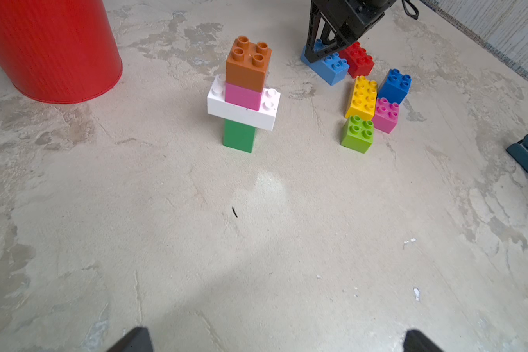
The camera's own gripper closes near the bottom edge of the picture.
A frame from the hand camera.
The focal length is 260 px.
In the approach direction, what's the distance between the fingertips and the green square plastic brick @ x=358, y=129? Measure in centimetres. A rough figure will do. 25 centimetres
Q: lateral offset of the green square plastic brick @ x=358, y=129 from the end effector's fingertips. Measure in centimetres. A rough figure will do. 9 centimetres to the right
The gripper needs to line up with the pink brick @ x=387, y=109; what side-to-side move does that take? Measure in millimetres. 138 millimetres to the right
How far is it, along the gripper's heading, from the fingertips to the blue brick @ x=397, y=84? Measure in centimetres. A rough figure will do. 31 centimetres
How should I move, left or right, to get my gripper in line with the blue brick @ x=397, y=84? right
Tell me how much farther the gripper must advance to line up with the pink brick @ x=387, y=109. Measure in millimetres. 291 millimetres
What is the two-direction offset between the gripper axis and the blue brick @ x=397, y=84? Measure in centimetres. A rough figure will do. 15 centimetres to the right / 5 centimetres up
